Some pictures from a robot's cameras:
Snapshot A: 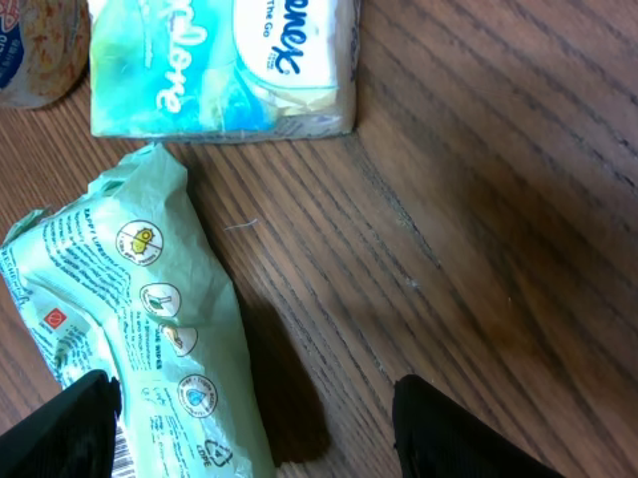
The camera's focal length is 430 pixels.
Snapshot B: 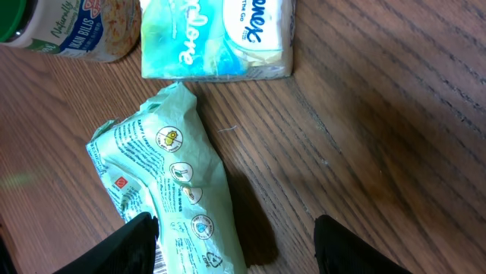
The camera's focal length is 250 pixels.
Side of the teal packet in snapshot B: left.
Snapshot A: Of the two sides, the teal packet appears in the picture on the left.
